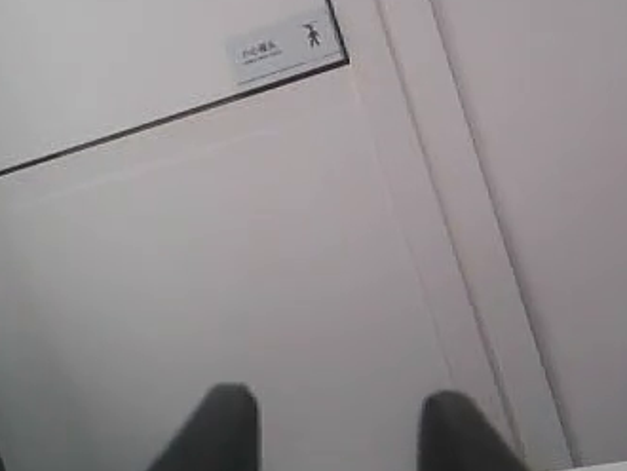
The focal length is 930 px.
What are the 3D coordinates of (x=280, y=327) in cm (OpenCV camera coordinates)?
(-4.4, 12.1, 123.6)

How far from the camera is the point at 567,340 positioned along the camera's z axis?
1161 millimetres

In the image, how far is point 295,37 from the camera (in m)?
1.131

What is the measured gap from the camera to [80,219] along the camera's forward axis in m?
1.264

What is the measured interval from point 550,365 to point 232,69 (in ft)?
1.778

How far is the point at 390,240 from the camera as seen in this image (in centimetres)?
116.9

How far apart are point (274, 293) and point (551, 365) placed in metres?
0.363

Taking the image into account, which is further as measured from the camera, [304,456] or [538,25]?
[304,456]

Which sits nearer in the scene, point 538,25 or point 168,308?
point 538,25

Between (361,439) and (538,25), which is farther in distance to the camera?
(361,439)

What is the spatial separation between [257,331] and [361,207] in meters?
0.224

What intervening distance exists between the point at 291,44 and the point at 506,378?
49.8 cm

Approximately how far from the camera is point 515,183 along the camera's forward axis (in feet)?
3.674

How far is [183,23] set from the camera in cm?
116.1

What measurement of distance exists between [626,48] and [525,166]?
0.175 m

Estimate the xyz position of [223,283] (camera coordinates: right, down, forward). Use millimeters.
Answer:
(-119, 64, 1239)

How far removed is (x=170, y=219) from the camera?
4.043 feet

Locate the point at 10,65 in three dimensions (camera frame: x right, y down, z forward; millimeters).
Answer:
(-395, -222, 1230)

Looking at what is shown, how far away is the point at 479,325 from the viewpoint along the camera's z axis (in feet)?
3.854

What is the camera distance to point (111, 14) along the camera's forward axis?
1.180 metres

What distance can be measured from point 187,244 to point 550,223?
1.528 feet
